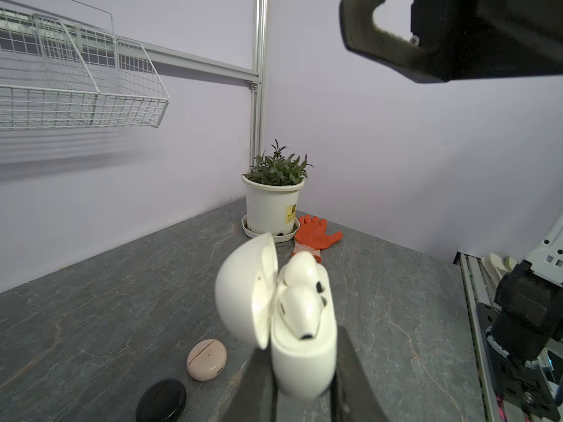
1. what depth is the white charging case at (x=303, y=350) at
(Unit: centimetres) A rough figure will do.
7 centimetres.
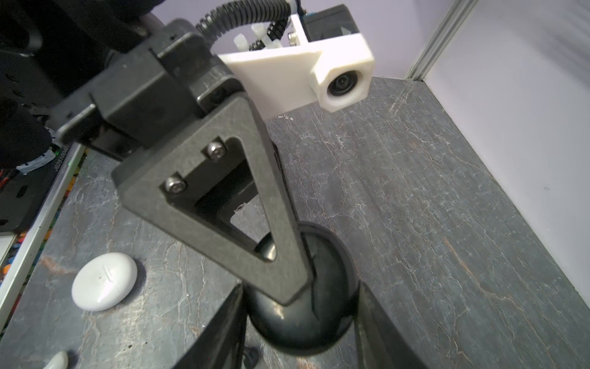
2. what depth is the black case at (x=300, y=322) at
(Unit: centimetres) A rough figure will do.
8 centimetres.
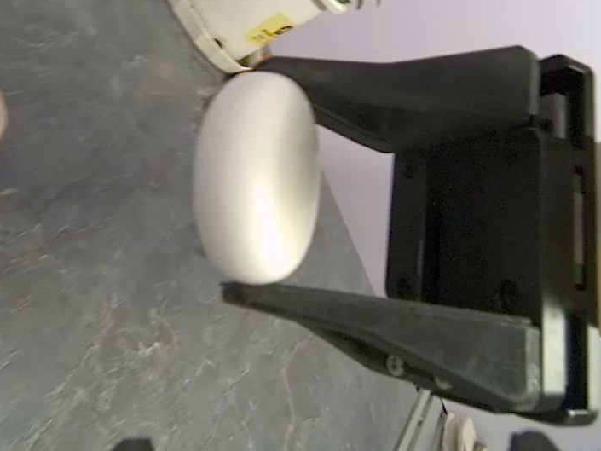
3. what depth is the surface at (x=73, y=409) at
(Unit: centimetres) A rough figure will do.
31 centimetres.
